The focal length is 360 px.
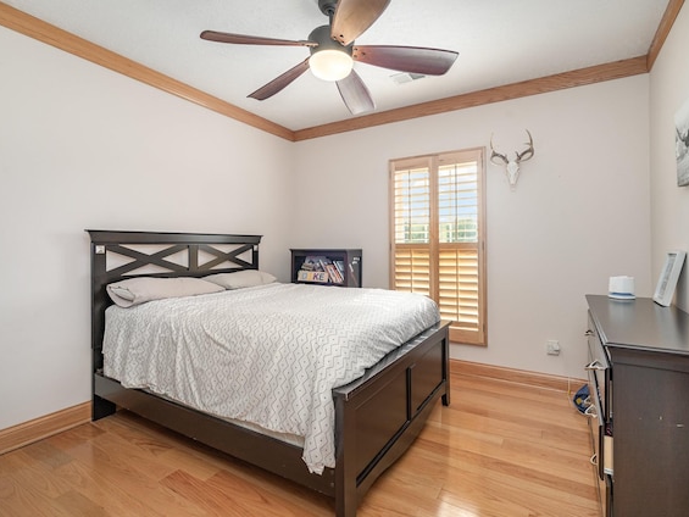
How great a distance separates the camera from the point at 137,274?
2.94 meters

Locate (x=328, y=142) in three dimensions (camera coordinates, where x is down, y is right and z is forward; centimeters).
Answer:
(-139, -19, 437)

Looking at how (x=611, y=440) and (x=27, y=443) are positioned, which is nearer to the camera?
(x=611, y=440)

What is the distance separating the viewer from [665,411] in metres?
1.22

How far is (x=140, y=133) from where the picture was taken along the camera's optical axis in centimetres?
297

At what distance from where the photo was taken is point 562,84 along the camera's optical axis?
307cm

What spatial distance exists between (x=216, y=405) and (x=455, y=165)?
2.93 m

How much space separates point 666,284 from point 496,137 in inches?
72.1

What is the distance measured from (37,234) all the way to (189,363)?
1384 mm

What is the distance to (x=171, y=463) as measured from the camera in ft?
6.82

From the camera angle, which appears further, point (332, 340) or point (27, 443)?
point (27, 443)

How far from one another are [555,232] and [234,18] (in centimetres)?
294

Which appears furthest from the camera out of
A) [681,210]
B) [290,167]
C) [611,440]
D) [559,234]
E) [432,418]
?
[290,167]

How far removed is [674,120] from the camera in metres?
2.08

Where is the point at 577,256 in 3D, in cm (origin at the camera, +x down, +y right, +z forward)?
(-2, 195, 305)

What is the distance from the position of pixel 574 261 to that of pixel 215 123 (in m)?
3.52

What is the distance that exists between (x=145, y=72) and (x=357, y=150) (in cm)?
215

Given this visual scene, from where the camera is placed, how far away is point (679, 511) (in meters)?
1.21

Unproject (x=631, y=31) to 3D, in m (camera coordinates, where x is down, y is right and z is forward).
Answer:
(-1.54, 1.94, 2.47)

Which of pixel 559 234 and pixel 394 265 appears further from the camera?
pixel 394 265

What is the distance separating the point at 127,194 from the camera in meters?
2.88

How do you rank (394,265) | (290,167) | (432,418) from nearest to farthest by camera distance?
(432,418)
(394,265)
(290,167)

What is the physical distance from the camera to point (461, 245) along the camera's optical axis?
3513mm
